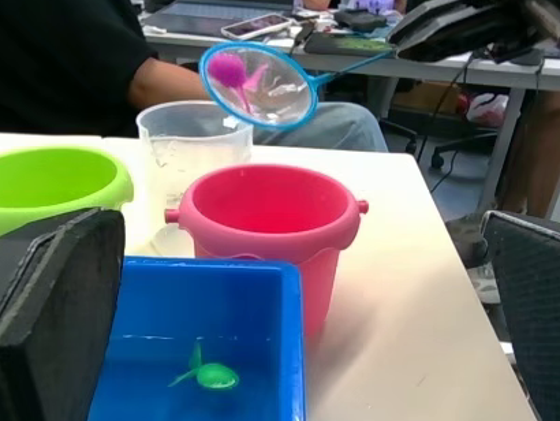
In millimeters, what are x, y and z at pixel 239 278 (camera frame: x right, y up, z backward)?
(-23, -37, -292)

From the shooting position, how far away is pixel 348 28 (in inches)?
52.16

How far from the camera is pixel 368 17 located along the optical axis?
51.65 inches

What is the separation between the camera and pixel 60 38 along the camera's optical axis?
2.834 feet

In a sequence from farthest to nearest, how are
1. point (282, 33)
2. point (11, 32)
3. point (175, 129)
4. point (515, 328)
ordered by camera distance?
point (282, 33) → point (11, 32) → point (175, 129) → point (515, 328)

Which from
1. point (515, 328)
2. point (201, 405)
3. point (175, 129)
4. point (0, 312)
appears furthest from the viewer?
point (175, 129)

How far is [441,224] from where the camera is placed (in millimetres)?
504

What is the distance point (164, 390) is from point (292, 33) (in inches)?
42.31

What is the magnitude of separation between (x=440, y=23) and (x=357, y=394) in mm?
257

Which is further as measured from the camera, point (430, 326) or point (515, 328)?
point (430, 326)

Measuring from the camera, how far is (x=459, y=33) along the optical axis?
383 mm

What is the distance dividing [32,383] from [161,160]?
0.377 meters

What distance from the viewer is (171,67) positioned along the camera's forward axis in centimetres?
90.1

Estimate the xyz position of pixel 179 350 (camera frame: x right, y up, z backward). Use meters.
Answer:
(-0.059, -0.082, -0.308)

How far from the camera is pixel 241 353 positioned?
1.013 feet

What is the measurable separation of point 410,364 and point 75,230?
1.013 ft

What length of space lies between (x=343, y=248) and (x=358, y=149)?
65.7 centimetres

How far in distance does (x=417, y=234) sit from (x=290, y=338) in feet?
0.900

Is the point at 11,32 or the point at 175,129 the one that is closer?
the point at 175,129

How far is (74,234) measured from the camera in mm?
75

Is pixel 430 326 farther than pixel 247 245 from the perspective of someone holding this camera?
Yes

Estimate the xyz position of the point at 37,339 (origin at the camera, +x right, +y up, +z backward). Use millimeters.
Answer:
(-27, -15, -59)

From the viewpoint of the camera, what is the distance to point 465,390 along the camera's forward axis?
329 mm
